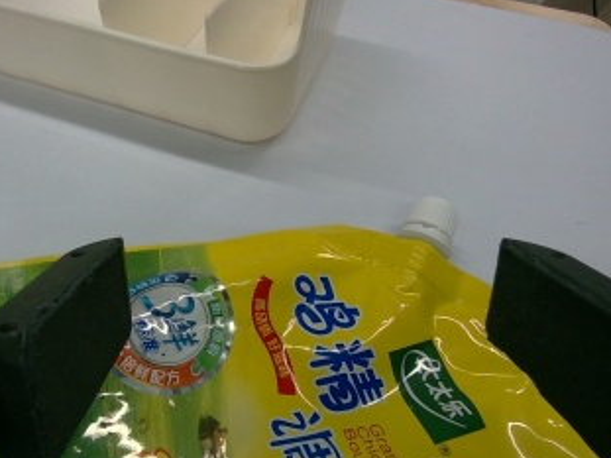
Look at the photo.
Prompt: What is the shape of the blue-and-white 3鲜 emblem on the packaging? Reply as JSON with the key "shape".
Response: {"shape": "circle"}

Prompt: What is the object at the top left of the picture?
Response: It is an off-white plastic tray with divided compartments.

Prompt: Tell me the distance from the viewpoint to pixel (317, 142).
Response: Maybe 22.0 centimeters.

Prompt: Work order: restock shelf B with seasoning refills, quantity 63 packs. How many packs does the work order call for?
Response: 63 packs

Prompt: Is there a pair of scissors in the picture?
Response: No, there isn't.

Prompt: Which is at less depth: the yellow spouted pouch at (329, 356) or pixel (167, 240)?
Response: That's the yellow spouted pouch at (329, 356).

